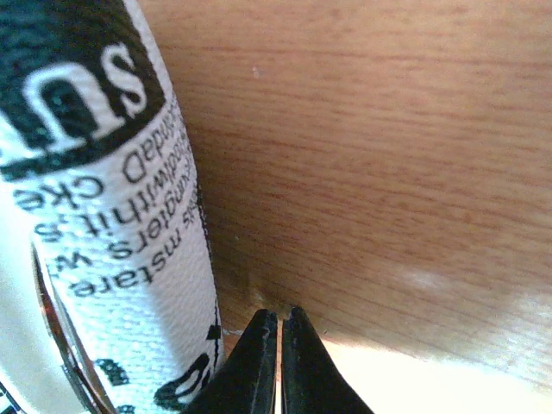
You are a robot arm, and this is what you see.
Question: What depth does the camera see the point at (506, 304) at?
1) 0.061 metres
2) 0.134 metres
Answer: 1)

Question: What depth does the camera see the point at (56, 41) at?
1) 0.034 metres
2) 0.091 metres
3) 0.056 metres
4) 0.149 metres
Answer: 1)

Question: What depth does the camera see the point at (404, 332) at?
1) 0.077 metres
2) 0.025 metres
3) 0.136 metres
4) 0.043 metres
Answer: 1)

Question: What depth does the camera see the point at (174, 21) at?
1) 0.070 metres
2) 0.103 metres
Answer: 1)

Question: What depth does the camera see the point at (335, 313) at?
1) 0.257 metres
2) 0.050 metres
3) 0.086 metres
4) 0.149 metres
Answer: 3)

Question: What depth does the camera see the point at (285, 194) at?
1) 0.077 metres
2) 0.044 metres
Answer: 1)

